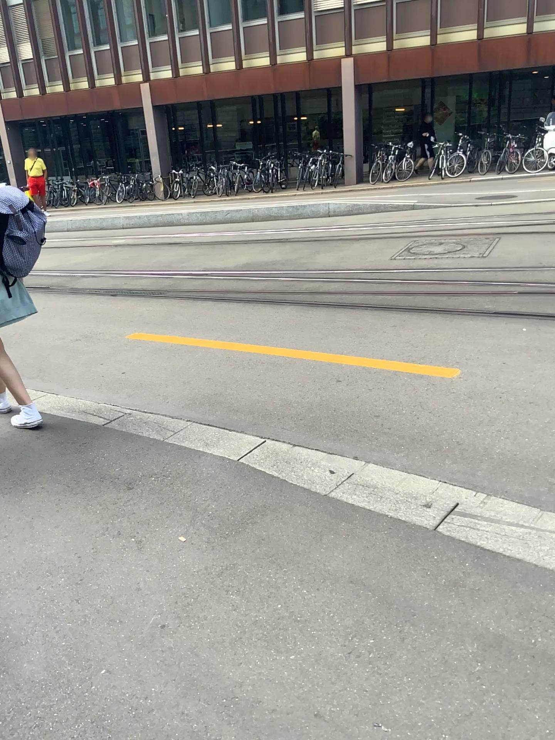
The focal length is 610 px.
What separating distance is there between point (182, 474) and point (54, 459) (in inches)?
28.5

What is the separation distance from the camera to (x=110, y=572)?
2.21m

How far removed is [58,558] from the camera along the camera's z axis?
2318 millimetres

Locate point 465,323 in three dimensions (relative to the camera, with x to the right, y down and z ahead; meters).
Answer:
(1.53, -0.31, 4.97)

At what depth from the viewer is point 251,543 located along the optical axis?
2336 mm

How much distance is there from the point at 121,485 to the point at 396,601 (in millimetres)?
1366

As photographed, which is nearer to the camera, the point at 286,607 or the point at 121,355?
the point at 286,607

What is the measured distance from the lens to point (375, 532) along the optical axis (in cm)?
238

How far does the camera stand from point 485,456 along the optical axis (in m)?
2.92

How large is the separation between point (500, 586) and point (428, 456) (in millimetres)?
979

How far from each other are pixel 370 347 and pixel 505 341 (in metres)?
0.97

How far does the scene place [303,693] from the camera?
5.50ft

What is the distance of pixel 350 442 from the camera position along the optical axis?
318 cm

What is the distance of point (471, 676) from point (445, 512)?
85cm

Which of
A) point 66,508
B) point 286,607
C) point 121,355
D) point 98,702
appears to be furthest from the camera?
point 121,355

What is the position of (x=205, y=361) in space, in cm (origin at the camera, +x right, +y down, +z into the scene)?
(-54, 0, 466)

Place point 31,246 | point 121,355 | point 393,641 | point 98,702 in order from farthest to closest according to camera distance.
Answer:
1. point 121,355
2. point 31,246
3. point 393,641
4. point 98,702

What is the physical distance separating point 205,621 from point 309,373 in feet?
7.92

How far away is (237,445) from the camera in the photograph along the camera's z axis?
316cm

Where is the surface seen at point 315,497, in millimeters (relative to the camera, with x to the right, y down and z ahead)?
(167, 583, 2648)

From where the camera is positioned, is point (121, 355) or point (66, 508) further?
point (121, 355)

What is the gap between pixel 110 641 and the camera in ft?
6.25

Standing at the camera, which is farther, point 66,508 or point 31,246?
point 31,246
